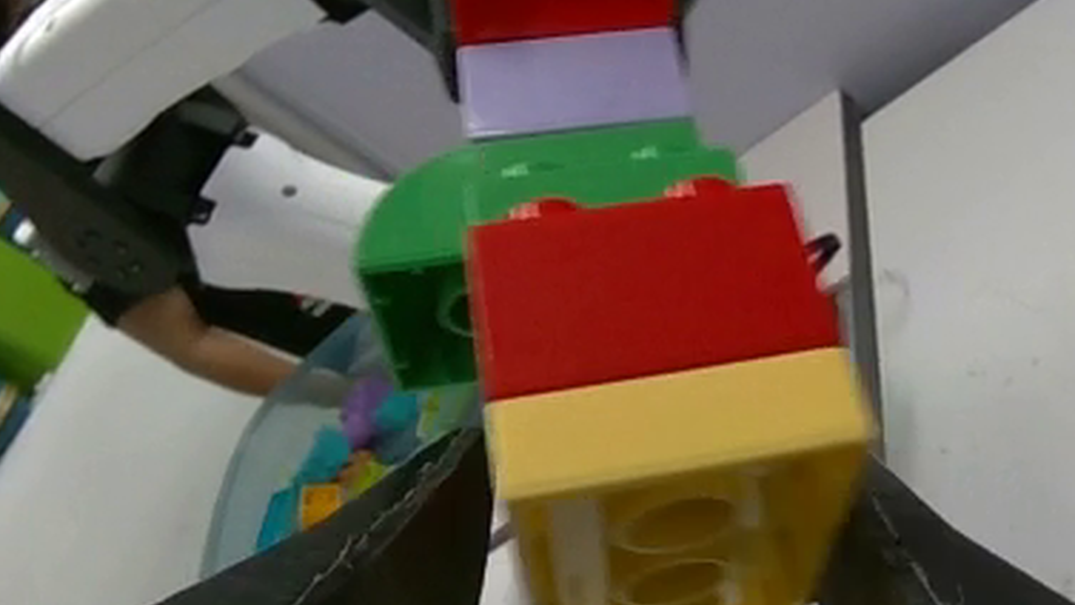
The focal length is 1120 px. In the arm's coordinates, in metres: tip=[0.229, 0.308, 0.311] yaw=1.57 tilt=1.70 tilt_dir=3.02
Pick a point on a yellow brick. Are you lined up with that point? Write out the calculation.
Yellow brick: pixel (682, 546)
Going straight down, the gripper lands: below the picture
Gap right in the picture ≈ 0.020 m
Gap up in the picture ≈ -0.035 m, after correcting for the viewing angle (in raw pixels, the point is above the landing spot)
Picture right, in the arm's axes = (cos(yaw), sin(yaw)) = (cos(1.57), sin(1.57)) = (0.001, 1.000)
Picture up, in the arm's axes = (-sin(yaw), cos(yaw)) = (-1.000, 0.001)
Move = gap right * picture right + gap up * picture up = 0.020 * (0.001, 1.000) + (-0.035) * (-1.000, 0.001) = (0.035, 0.020) m
Target = tip + move = (0.229, 0.308) + (0.035, 0.020) = (0.264, 0.328) m
Distance to move = sqrt(0.035^2 + 0.020^2) = 0.040 m
Lined up (within 0.02 m)? 0.040 >= 0.02, so no
